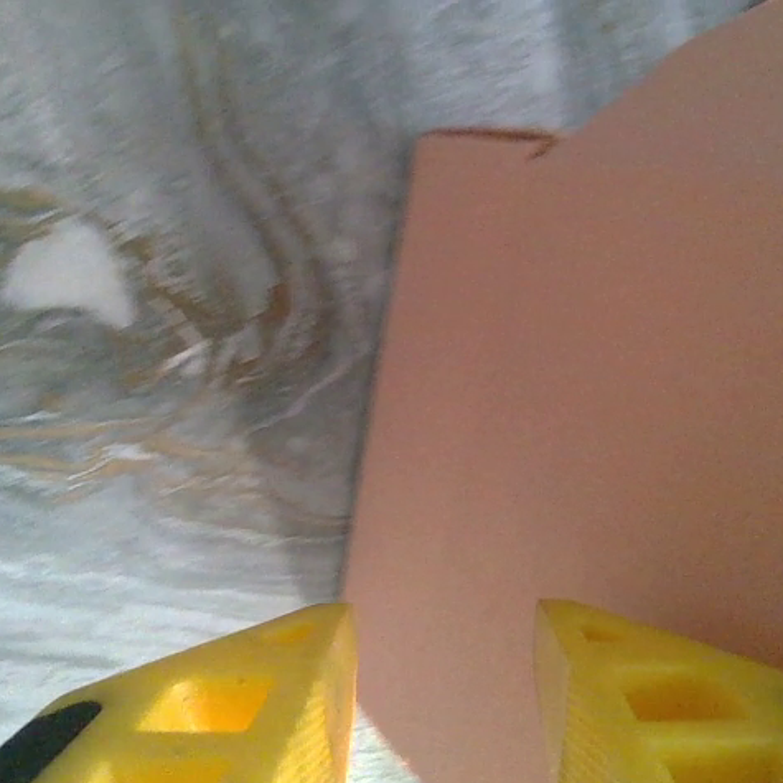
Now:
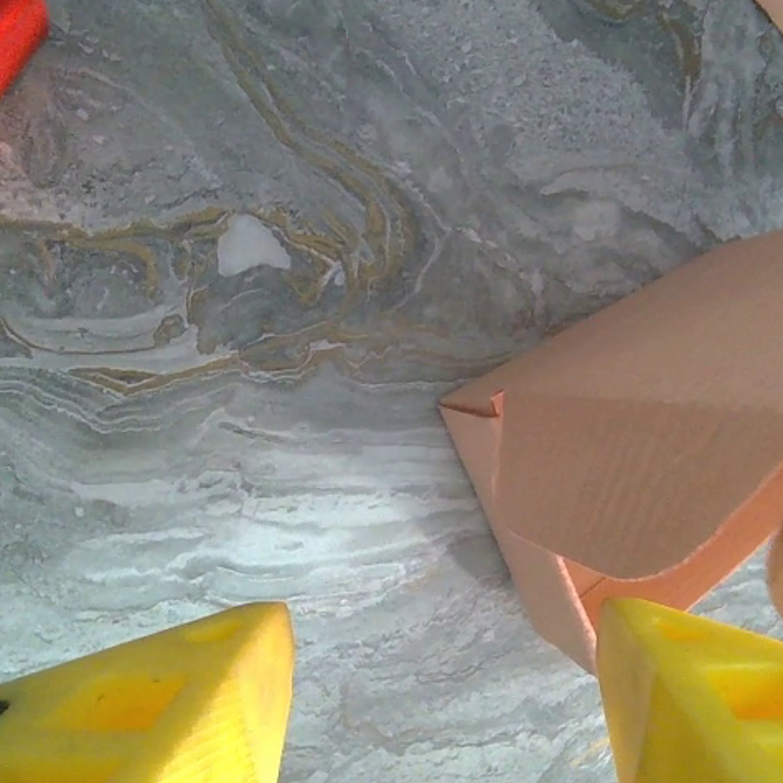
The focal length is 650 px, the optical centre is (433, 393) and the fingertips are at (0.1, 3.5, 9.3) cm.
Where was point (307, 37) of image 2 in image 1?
[300, 18]
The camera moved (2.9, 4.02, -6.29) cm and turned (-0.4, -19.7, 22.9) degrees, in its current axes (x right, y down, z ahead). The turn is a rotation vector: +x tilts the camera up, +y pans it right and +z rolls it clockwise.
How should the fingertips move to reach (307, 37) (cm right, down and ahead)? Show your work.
In image 1: (300, 18)
Lens distortion: small
With the camera's turn undone = (300, 18) rotated by (0.4, 19.7, -22.9) degrees = (389, 65)
Shift in x = 389 - 307 = 82 px
Pixels from centre = 389 - 433 = -44 px
Depth = (focal length * move right - pixels from centre * move ahead) / shift = (650 * 2.9 - (-44) * (-6.29)) / 82 = (1885 - 276.76) / 82 = 1608.24 / 82 = 19.6 cm
Right of the camera = (x - centre x) * depth / focal length = (307 - 433) * 19.6 / 650 = -3.8 cm
Down from the camera = (y - centre y) * depth / focal length = (37 - 393) * 19.6 / 650 = -10.7 cm
From the fingertips = (right, down, depth) - fingertips = (-3.8, -10.7, 19.6) - (0.1, 3.5, 9.3) = (-3.9, -14.2, 10.3) cm
Between the fingers? no
